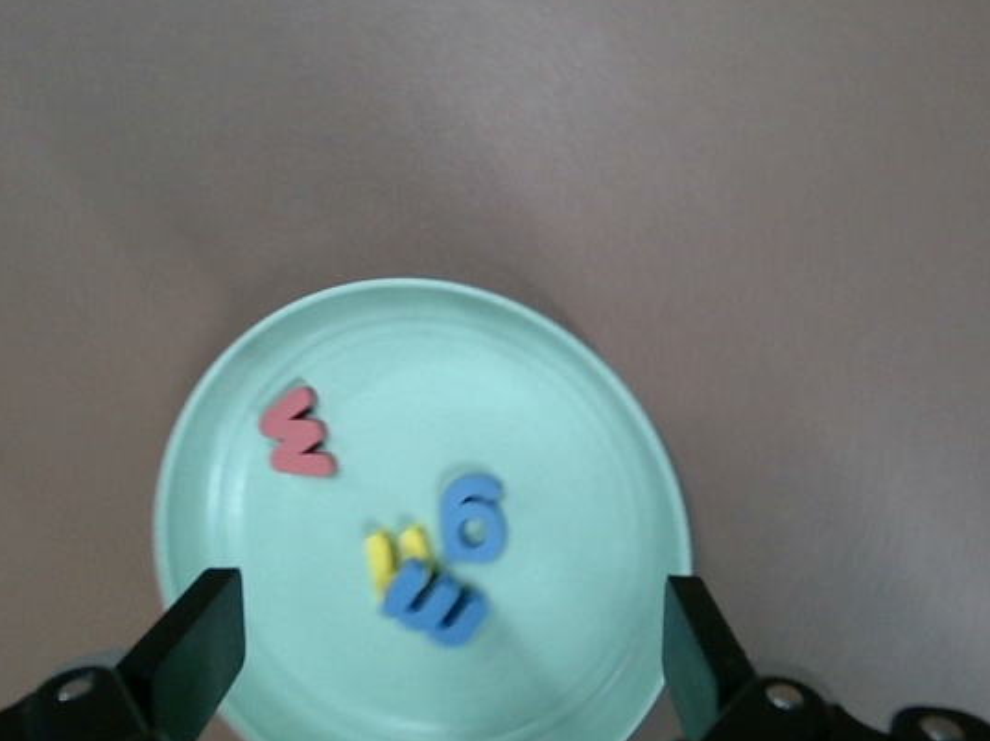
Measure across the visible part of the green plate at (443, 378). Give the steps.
True span ≈ 19.7 cm
Opposite edges: (155, 526), (686, 526)
Span in the image = 686 − 155 = 531 px
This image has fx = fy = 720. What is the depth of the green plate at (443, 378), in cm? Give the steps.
Depth = focal length × true span ÷ span in the image = 720 × 19.7 ÷ 531 = 26.7 cm
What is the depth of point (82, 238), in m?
0.300
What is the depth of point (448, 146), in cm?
27.2
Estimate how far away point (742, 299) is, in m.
0.258
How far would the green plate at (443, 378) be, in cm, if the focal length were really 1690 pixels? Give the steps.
Depth = focal length × true span ÷ span in the image = 1690 × 19.7 ÷ 531 = 62.7 cm
